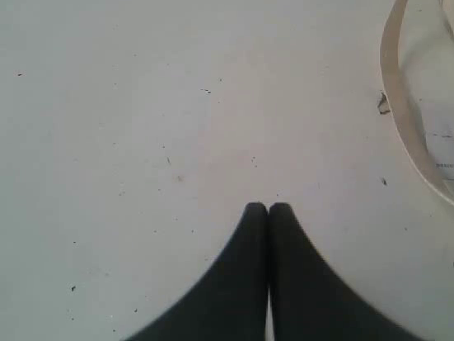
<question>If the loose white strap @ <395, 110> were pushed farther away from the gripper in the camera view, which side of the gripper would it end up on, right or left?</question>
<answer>right</answer>
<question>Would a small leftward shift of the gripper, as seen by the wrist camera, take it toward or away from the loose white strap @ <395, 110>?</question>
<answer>away from</answer>
